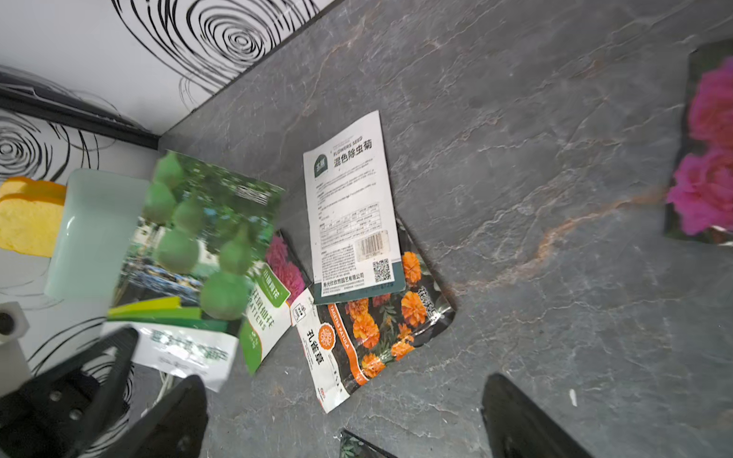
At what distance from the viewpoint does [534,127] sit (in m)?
0.235

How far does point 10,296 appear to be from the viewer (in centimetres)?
55.6

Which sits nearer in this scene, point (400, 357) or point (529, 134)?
point (529, 134)

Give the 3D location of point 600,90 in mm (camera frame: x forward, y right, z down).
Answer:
(214, 153, -86)

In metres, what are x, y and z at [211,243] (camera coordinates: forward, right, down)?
(0.271, -0.138, 0.011)

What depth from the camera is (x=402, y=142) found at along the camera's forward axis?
0.303 meters

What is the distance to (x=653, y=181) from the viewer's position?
19.6 cm

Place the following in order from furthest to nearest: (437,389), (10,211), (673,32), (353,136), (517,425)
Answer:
1. (10,211)
2. (353,136)
3. (437,389)
4. (673,32)
5. (517,425)

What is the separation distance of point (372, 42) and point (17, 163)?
737mm

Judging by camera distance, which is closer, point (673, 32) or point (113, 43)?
point (673, 32)

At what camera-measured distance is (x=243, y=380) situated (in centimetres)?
41.0

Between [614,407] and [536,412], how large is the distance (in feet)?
0.537

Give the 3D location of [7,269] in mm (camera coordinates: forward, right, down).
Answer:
(554, -676, 71)

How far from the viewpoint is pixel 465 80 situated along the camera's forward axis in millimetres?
270

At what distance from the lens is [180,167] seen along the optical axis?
26.7 centimetres

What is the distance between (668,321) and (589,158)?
0.316 ft

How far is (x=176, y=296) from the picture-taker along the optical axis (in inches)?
10.53

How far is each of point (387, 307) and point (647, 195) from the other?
195 mm

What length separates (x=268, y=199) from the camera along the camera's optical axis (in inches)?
10.92

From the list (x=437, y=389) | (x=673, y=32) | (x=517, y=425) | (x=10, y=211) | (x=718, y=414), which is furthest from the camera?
(x=10, y=211)

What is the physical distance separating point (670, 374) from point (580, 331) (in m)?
0.041

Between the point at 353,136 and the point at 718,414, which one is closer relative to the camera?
the point at 718,414

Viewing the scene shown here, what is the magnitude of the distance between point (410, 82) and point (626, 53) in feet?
0.524
